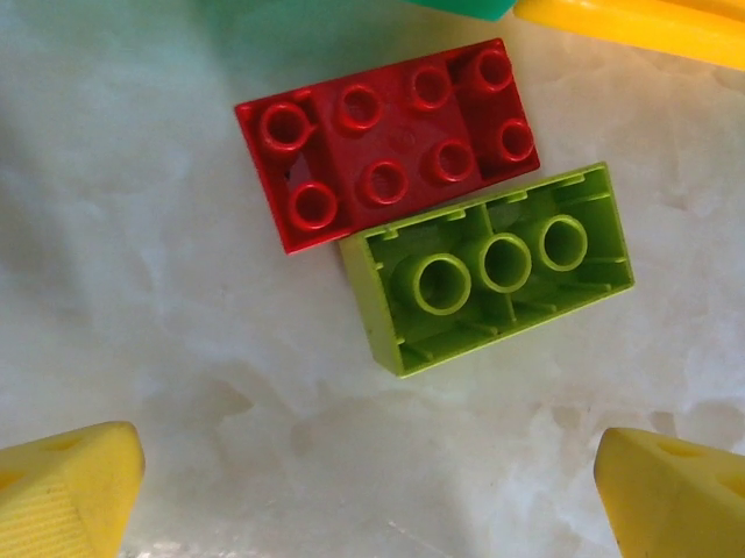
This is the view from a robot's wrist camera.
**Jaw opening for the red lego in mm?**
roughly 31 mm

